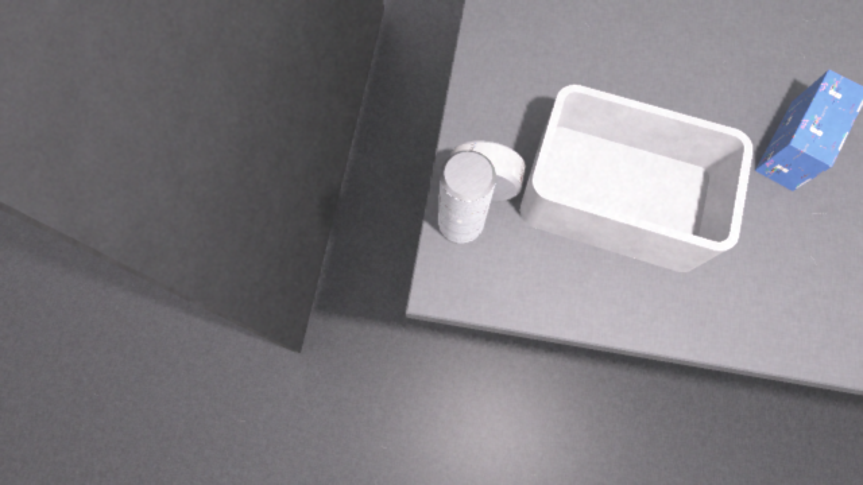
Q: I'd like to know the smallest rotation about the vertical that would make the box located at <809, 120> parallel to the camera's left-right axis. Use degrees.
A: 56°
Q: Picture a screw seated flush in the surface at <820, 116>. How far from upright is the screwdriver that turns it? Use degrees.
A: 0°
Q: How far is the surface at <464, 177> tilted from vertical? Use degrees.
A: 90°
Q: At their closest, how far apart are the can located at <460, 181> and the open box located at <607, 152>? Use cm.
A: 4 centimetres
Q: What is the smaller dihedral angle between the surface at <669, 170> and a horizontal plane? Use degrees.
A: 0°
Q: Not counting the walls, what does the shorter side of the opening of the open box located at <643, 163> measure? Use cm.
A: 13 centimetres
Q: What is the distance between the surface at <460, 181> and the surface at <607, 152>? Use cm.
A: 24 centimetres
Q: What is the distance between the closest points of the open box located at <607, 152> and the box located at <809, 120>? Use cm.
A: 5 centimetres
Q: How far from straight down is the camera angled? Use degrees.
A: 18°
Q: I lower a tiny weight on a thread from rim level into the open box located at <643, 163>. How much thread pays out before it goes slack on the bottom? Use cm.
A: 8 centimetres
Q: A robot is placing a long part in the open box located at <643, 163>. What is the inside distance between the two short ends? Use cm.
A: 19 centimetres
